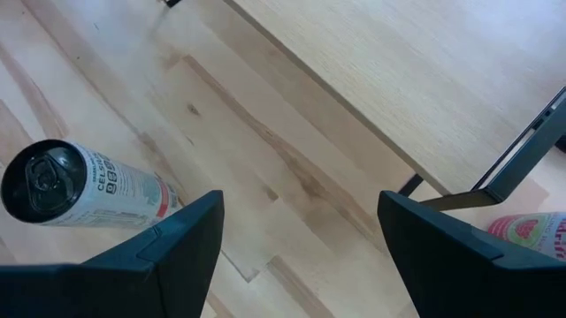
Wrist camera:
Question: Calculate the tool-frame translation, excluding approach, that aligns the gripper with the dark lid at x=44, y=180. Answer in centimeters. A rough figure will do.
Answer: 16 cm left / 2 cm down.

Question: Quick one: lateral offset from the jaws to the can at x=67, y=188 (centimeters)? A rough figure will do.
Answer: 15 cm left.

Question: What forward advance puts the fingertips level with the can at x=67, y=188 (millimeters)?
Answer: About 67 mm.

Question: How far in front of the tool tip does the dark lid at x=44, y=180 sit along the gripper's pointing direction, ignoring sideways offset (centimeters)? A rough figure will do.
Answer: About 7 cm.

